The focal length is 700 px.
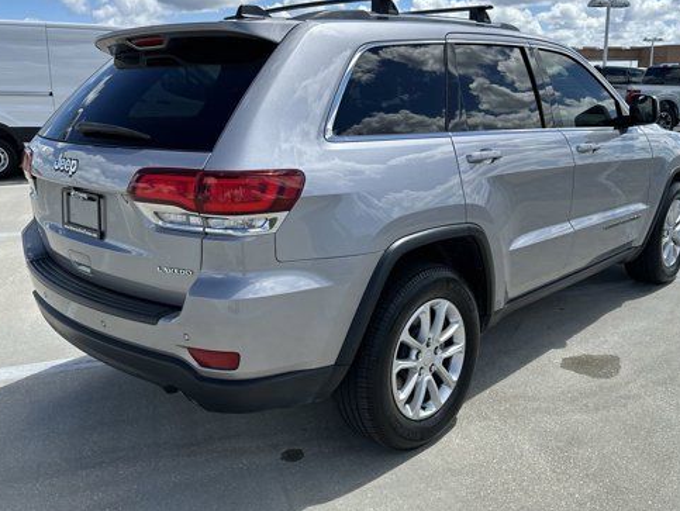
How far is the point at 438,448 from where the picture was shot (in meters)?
3.02

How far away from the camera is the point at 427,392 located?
9.88ft

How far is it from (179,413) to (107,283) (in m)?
0.90

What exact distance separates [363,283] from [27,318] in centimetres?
300

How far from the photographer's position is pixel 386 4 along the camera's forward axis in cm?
331

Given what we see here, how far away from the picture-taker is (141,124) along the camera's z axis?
265 cm

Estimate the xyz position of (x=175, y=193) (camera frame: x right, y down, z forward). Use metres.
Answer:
(-0.54, -0.20, 2.34)

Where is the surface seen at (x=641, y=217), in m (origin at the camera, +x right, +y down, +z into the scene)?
(1.96, -0.25, 4.52)

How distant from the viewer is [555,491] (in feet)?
8.79

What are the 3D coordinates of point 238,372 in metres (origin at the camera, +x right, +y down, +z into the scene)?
(-0.34, 0.40, 2.40)

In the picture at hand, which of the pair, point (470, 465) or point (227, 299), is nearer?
point (227, 299)

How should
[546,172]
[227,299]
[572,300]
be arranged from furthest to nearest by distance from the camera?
[572,300] > [546,172] > [227,299]

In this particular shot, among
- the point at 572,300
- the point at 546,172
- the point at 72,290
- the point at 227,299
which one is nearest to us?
the point at 227,299

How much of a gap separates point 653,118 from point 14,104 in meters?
9.64

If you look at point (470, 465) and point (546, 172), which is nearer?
point (470, 465)

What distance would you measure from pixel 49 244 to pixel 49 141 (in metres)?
0.44

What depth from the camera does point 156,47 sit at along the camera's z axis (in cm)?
283

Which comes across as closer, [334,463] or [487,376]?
[334,463]

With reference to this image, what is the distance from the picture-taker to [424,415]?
297cm

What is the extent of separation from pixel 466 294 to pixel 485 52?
118 cm

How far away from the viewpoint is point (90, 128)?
2822 millimetres

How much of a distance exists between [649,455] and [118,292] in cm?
225

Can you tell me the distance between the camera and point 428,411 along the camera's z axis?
299 centimetres
